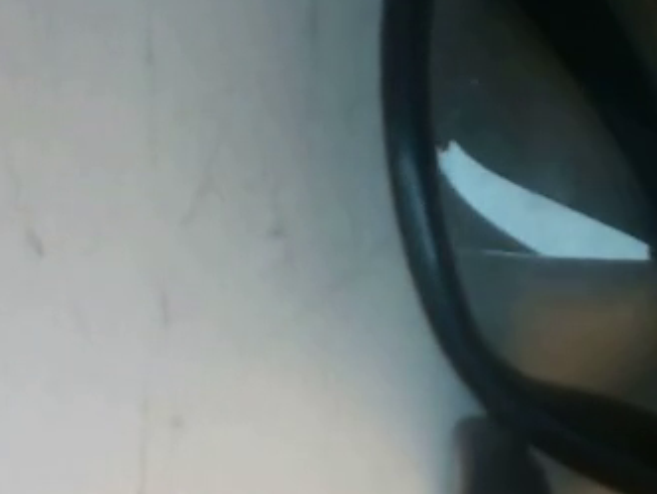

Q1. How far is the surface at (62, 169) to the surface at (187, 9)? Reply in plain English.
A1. ~2.0 cm

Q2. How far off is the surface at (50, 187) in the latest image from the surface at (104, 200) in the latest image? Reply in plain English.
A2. The distance is about 0.5 cm.

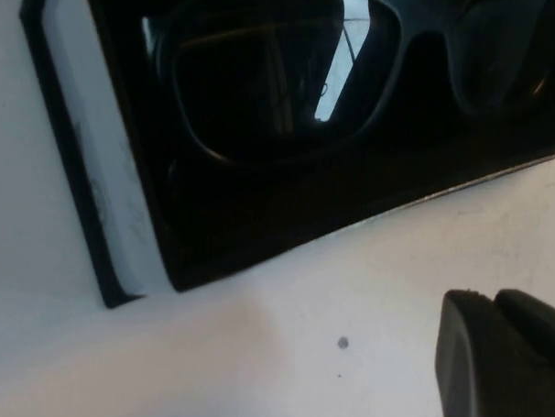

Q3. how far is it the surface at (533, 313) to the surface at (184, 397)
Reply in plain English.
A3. ~9.5 cm

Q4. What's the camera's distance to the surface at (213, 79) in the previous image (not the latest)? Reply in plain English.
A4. I'd say 11.5 cm.

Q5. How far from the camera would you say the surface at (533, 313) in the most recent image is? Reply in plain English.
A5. Around 10.0 cm.

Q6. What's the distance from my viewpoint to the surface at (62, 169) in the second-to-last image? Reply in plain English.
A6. It's about 11.6 cm away.

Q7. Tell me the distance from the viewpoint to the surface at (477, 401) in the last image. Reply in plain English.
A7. Maybe 7.4 cm.

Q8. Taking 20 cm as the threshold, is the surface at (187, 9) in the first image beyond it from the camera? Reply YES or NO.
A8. NO.

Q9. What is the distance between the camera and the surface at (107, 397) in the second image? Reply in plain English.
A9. 14.4 cm.

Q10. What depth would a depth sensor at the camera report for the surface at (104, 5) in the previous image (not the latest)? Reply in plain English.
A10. Close to 11.2 cm.

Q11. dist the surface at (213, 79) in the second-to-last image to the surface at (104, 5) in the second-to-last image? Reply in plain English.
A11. About 1.2 cm, straight-line.

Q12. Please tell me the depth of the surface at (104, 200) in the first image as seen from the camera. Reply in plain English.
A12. 11.8 cm.

